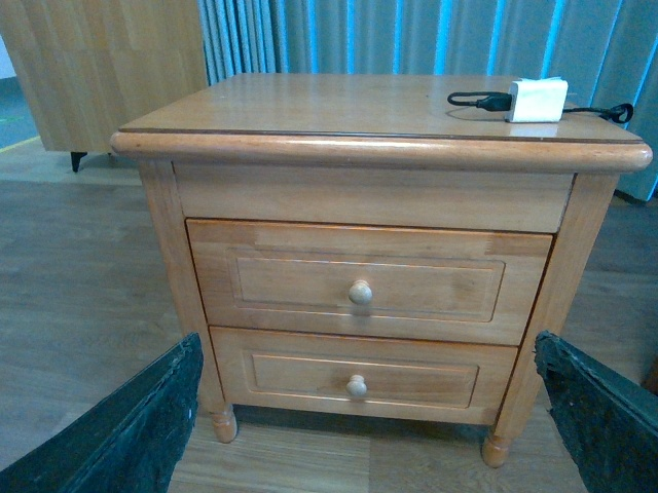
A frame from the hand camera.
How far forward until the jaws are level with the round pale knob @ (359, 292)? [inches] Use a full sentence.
The forward offset of the round pale knob @ (359, 292) from the gripper's fingertips along the tool axis is 10.9 in.
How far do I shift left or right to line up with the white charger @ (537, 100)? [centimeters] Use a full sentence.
Centering the tool tip on the white charger @ (537, 100) calls for a sideways translation of 18.4 cm to the right.
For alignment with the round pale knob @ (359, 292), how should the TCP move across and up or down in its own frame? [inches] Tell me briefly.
Shift 0.9 in to the right and 7.2 in down.
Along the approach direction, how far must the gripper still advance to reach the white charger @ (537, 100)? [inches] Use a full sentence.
Counting only the direction the gripper points, the white charger @ (537, 100) is ahead of the jaw tips by 12.7 in.
